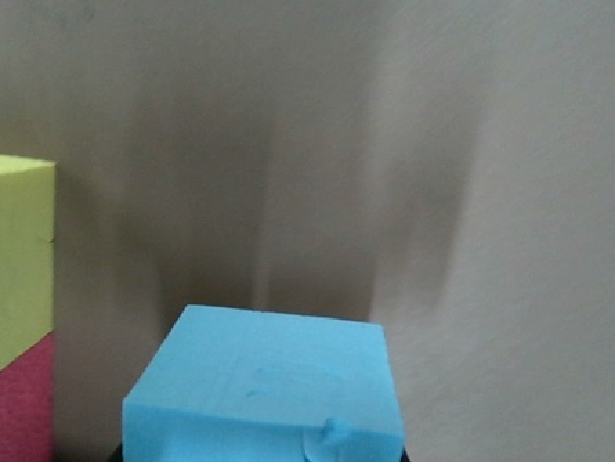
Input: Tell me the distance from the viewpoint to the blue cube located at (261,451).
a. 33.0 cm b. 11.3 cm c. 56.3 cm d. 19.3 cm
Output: b
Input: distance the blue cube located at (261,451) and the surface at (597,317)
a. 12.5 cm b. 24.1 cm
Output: a
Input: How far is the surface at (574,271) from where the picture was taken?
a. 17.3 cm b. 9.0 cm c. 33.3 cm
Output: a
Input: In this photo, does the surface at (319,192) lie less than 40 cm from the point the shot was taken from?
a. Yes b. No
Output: a
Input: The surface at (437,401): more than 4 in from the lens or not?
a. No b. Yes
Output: b
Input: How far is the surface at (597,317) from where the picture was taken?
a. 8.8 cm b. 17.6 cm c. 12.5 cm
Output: b
